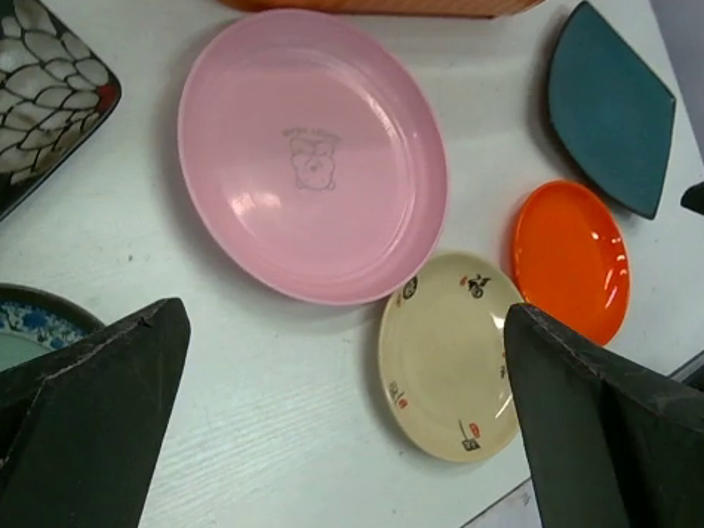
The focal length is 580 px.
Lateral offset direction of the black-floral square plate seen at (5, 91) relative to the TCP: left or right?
Left, no doubt.
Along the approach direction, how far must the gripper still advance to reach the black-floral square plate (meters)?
Estimated 0.168 meters.
